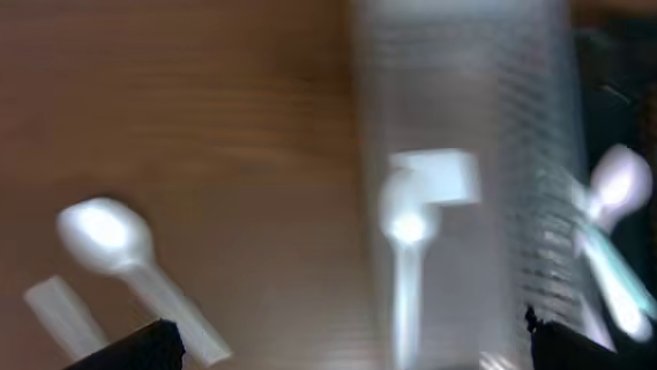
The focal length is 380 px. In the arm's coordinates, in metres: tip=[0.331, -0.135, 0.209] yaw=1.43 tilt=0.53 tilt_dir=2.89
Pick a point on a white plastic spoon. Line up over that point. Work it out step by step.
White plastic spoon: at (104, 231)
Going straight down, the gripper lands at: (334, 267)
Error right in the picture ~ -0.187 m
Error up in the picture ~ 0.027 m
Picture right, in the arm's axes = (cos(yaw), sin(yaw)) = (cos(1.43), sin(1.43)) = (0.140, 0.990)
Picture up, in the arm's axes = (-sin(yaw), cos(yaw)) = (-0.990, 0.140)
Move = error right * picture right + error up * picture up = -0.187 * (0.140, 0.990) + 0.027 * (-0.990, 0.140) = (-0.053, -0.181) m
Goal = tip + move = (0.331, -0.135) + (-0.053, -0.181) = (0.278, -0.316) m
Distance to move = sqrt((-0.053)**2 + (-0.181)**2) = 0.189 m
Lined up to begin with (within 0.02 m)? 0.189 >= 0.02, so no
